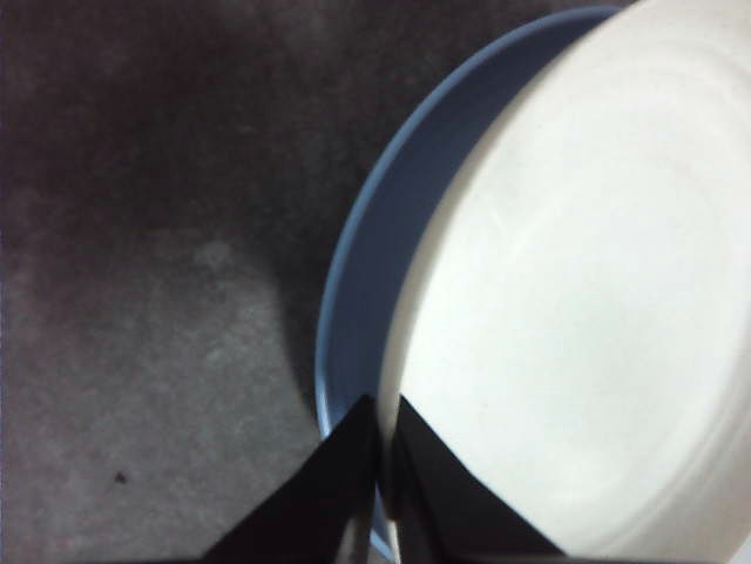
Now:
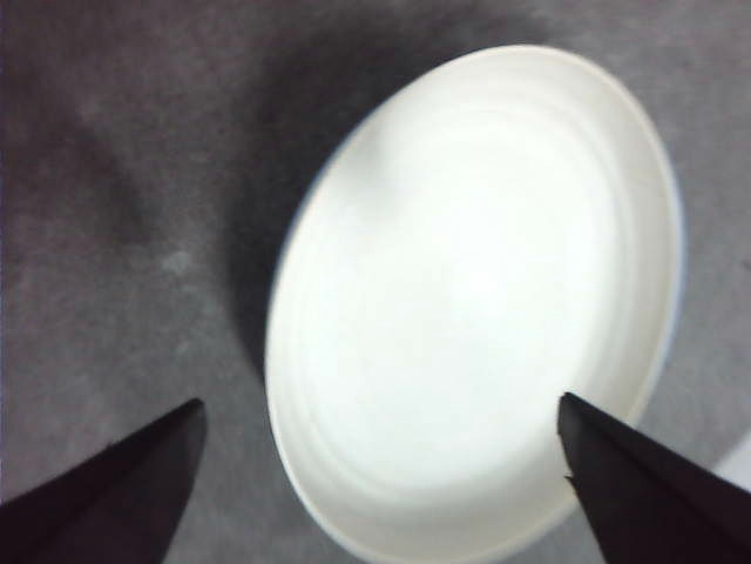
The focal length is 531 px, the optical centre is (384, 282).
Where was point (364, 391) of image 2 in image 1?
hidden
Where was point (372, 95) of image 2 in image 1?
[446, 61]
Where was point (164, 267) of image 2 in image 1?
[196, 258]
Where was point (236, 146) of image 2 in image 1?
[288, 114]
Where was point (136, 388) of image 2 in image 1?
[156, 405]
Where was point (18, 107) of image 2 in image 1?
[23, 49]
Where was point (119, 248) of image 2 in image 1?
[142, 234]
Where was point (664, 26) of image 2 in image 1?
out of view
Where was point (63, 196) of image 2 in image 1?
[76, 166]
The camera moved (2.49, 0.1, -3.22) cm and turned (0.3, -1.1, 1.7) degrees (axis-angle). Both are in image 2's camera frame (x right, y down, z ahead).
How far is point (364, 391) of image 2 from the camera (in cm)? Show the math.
Match in image 1: hidden, so can't triangulate
Depth by eye: about 21.5 cm
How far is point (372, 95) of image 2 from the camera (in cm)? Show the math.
Match in image 1: (446, 61)
Lens distortion: small
With the camera's turn undone = (446, 61) rotated by (-0.3, 1.1, -1.7) degrees = (450, 62)
Shift in x = 450 - 372 = 78 px
Pixels from centre = 450 - 384 = 66 px
Depth = (focal length * move right - pixels from centre * move ahead) / shift = (531 * 2.49 - 66 * (-3.22)) / 78 = (1322.19 - (-212.52)) / 78 = 1534.71 / 78 = 19.7 cm
